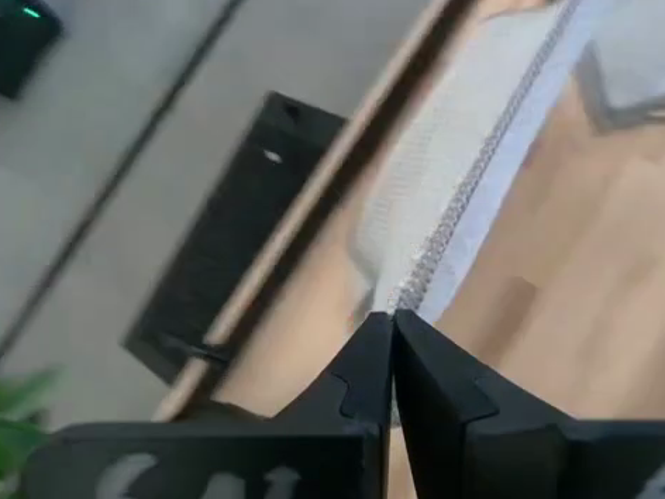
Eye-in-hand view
Prompt: Measure the straight-line distance from the spot at pixel column 126, row 320 to the spot at pixel column 33, row 355. In m, please.
Response: 0.5 metres.

Prompt: Measure the straight-line distance from the spot at pixel column 107, row 172 to the spot at pixel column 54, row 79. In m, please.
Response: 0.7 metres.

Prompt: Measure the straight-line distance from the spot at pixel column 389, row 69 to the spot at pixel column 479, row 339. In m, please.
Response: 0.3 metres.

Prompt: The spot at pixel column 651, row 388 or the spot at pixel column 54, row 79: which one is nearer the camera?
Response: The spot at pixel column 651, row 388.

